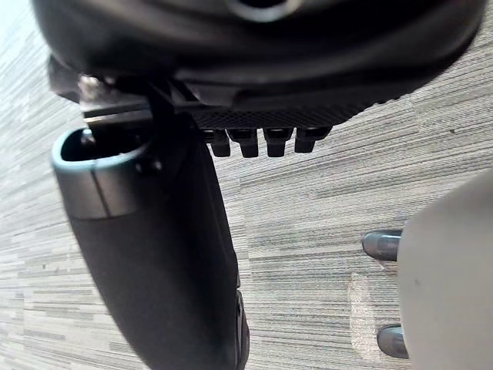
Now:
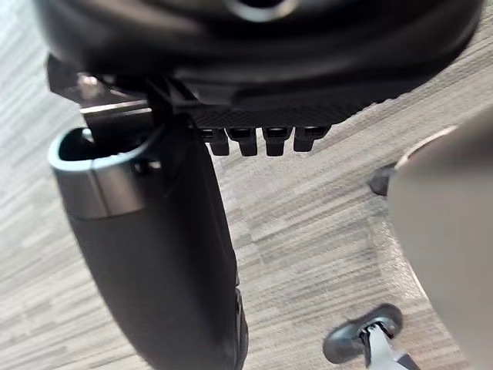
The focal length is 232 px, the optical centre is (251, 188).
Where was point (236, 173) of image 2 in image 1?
[249, 194]
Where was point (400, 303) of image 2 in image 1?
[361, 360]
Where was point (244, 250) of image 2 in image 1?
[240, 263]
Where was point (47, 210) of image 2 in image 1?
hidden
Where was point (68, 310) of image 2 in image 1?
hidden
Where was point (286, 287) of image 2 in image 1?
[265, 306]
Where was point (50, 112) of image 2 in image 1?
hidden
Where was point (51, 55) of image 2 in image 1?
on the gripper
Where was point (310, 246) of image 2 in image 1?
[295, 280]
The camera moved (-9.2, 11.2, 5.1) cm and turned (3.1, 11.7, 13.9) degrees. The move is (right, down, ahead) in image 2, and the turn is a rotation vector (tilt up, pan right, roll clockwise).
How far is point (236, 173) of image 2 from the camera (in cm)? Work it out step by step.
Same point in image 1: (249, 194)
Lens distortion: small
Without the rotation = (249, 194) rotated by (-3.1, -11.7, -13.9) degrees = (204, 213)
Disparity in y = 213 - 173 = 40 px
Pixels from centre = 213 - 188 = 25 px
Depth = (focal length * move down - pixels from centre * move ahead) / disparity = (232 * 11.2 - 25 * 5.1) / 40 = (2598.4 - 127.5) / 40 = 2470.9 / 40 = 61.8 cm
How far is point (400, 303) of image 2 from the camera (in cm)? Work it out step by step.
Same point in image 1: (361, 360)
Lens distortion: small
Without the rotation = (361, 360) rotated by (-3.1, -11.7, -13.9) degrees = (347, 339)
Disparity in x = 347 - 400 = -53 px
Pixels from centre = 347 - 251 = 96 px
Depth = (focal length * move right - pixels from centre * move ahead) / disparity = (232 * (-9.2) - 96 * 5.1) / (-53) = (-2134.4 - 489.6) / (-53) = -2624 / (-53) = 49.5 cm
